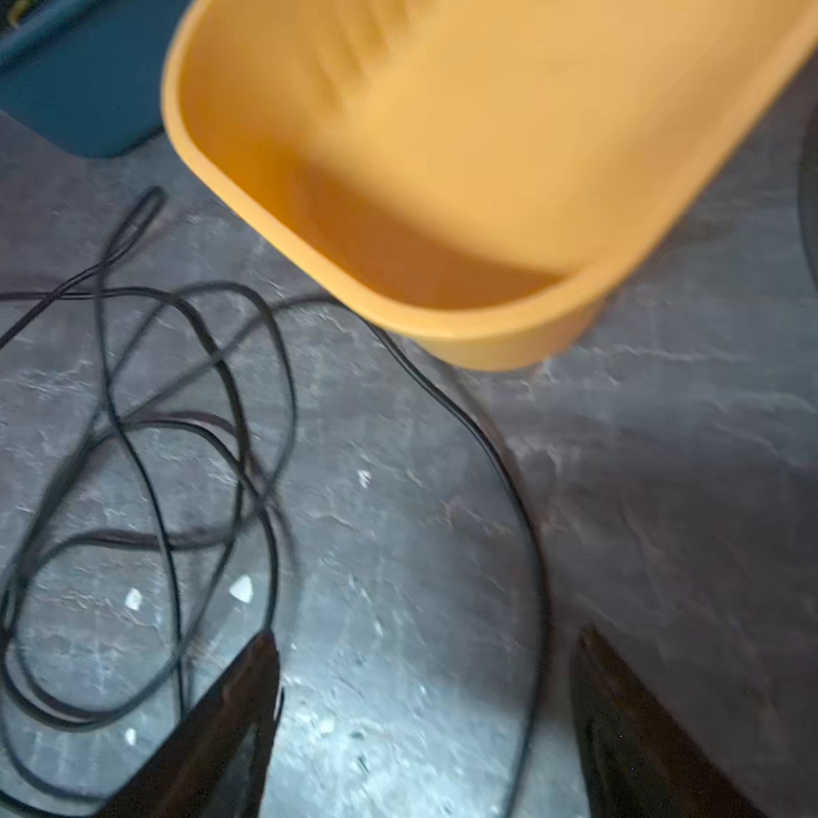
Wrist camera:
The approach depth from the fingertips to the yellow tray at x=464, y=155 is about 14.5 cm.
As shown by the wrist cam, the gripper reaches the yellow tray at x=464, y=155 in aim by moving up.
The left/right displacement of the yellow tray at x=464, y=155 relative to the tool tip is 2.1 cm to the right.
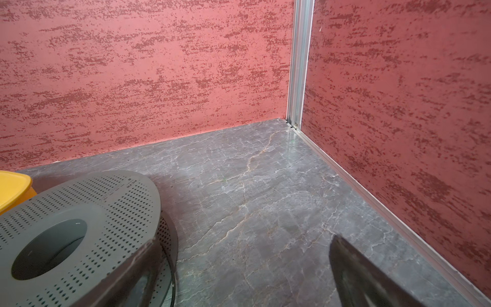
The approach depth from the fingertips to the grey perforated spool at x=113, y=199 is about 9.7 cm.
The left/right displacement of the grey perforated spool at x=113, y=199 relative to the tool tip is 15.1 cm to the left.
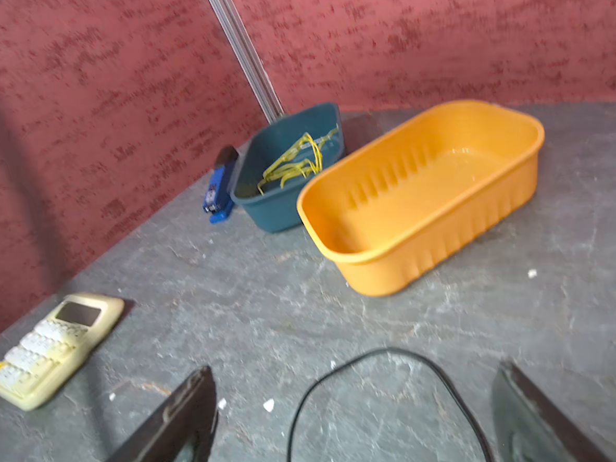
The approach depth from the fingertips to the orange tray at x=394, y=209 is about 30.4 cm.
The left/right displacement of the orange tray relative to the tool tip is 5.9 cm to the right.
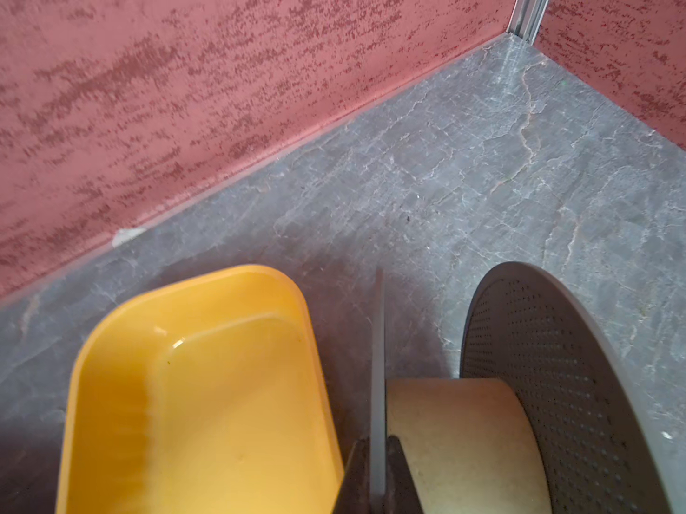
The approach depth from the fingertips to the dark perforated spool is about 4.0 cm.
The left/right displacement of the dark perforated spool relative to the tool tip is 6.5 cm to the right.
